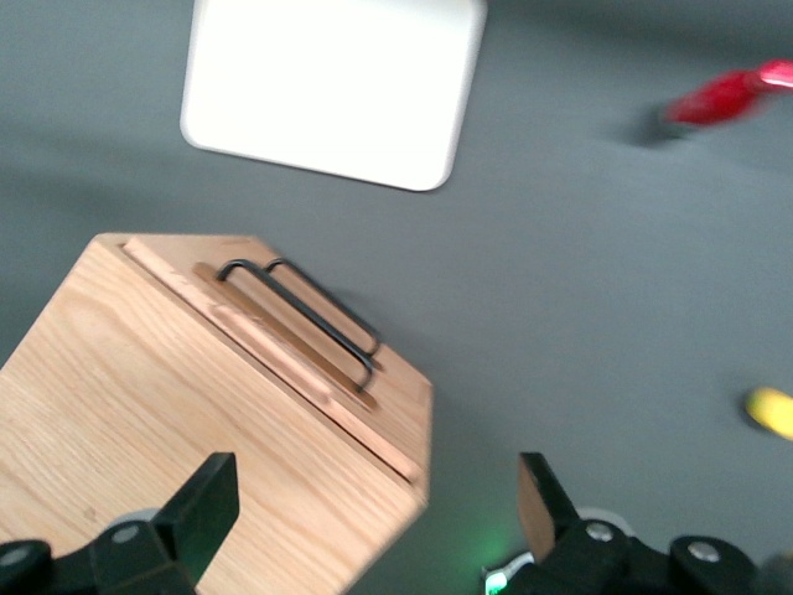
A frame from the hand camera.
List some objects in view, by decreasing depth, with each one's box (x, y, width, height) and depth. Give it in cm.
- white rectangular tray: [181, 0, 305, 191]; 66.6 cm
- red plastic object: [664, 60, 129, 66]; 47.9 cm
- wooden box: [0, 234, 431, 361]; 35.0 cm

